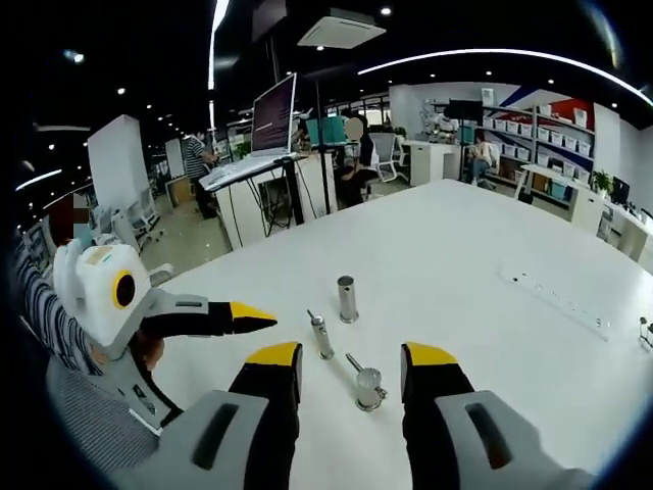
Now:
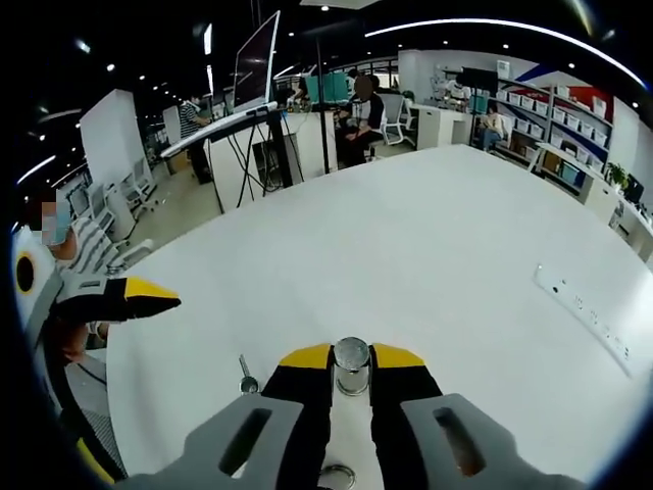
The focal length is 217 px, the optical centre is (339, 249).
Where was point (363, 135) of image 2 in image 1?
[357, 173]
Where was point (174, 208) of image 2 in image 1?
[180, 240]
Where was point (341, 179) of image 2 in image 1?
[347, 216]
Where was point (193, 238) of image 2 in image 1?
[232, 259]
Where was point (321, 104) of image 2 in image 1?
[322, 146]
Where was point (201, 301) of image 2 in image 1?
[252, 300]
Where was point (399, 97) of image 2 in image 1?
[391, 135]
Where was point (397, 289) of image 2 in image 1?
[394, 285]
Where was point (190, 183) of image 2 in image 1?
[194, 217]
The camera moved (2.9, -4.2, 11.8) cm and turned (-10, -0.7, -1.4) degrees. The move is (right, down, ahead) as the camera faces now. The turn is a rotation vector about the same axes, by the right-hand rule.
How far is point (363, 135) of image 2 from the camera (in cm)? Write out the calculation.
Same point in image 1: (357, 173)
Lens distortion: too large to triangulate
Depth ~ 196.2 cm
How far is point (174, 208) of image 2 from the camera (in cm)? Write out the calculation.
Same point in image 1: (180, 240)
Lens distortion: too large to triangulate
Depth ~ 216.1 cm
